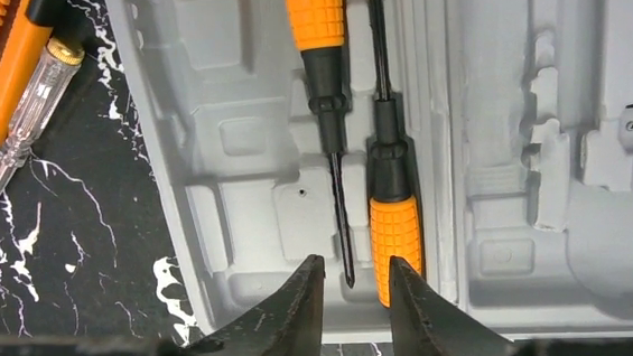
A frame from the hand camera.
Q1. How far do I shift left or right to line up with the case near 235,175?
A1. 5.7 centimetres to the left

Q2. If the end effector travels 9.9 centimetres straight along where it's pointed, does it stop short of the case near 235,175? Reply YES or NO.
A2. NO

